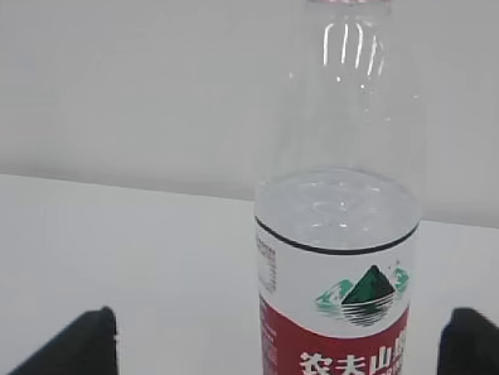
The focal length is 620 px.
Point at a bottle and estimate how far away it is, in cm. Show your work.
Pixel: (337, 195)
Opposite edges: (255, 198), (420, 207)
Span in pixels = √((420 − 255)² + (207 − 198)²) = 165 px
True span ≈ 6.2 cm
Distance from the camera = focal length × true span / span in pixels = 620 × 6.2 / 165 = 23.3 cm
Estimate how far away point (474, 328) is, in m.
0.10
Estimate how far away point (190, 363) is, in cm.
34.9
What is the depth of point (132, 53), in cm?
48.6
